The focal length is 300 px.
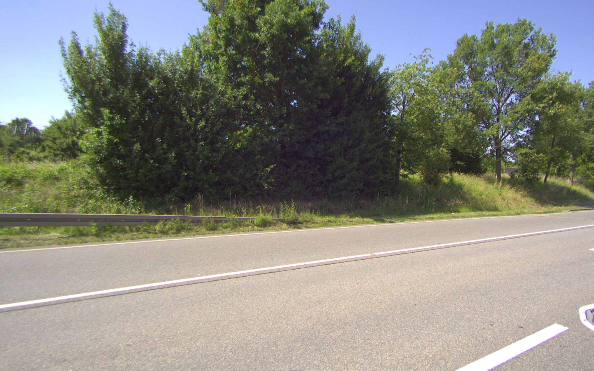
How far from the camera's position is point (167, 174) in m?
12.4

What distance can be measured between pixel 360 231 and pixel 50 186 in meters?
11.0

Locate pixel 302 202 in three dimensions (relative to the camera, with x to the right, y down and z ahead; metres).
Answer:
(0.17, 0.67, 14.65)

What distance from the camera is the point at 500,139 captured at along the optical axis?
27.9 metres

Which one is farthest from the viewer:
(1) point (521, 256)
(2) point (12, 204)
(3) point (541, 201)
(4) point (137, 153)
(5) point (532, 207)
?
(3) point (541, 201)

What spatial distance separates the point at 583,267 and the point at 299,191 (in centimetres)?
1140

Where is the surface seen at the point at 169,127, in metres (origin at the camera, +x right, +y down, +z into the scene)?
(-5.41, -2.40, 12.70)

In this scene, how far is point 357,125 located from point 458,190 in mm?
12181

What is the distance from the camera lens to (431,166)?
23.7m

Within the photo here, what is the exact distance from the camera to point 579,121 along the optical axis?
106ft

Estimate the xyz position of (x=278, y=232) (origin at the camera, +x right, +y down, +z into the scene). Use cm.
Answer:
(-65, 132, 940)

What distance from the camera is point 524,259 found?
631cm

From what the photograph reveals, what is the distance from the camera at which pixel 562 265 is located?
594 cm

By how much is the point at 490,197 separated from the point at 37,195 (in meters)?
27.5

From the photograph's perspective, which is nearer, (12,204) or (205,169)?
(12,204)

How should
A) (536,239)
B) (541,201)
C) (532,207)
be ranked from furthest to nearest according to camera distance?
(541,201), (532,207), (536,239)

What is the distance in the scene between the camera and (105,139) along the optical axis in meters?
11.4

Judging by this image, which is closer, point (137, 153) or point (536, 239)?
point (536, 239)

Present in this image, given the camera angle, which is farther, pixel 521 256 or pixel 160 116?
pixel 160 116

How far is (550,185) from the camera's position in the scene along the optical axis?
32525 mm

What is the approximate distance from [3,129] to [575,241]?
56.7 m

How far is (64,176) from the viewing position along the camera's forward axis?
12.0 metres

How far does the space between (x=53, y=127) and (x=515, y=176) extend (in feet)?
194
